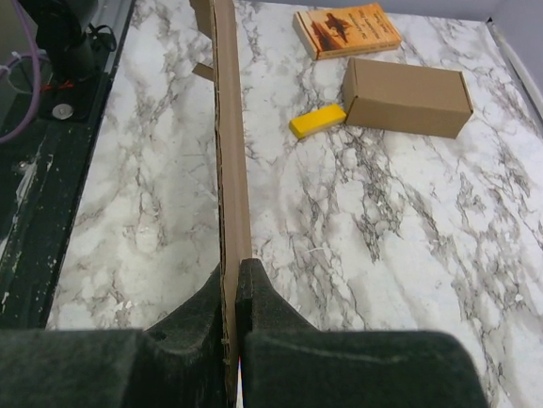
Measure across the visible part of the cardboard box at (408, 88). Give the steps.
Actual size ≈ 10.4 cm
Endpoints: (403, 131), (411, 66)
Size in pixels = sqrt((411 - 403)^2 + (131 - 66)^2) = 65 px
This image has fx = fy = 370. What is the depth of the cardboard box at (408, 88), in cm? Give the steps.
Distance = focal length * actual size / size in pixels = 370 * 10.4 / 65 = 59.2 cm
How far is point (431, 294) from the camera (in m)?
0.450
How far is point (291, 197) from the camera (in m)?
0.503
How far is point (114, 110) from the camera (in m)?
0.552
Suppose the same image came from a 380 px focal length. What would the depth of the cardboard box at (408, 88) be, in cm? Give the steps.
Distance = focal length * actual size / size in pixels = 380 * 10.4 / 65 = 60.8 cm
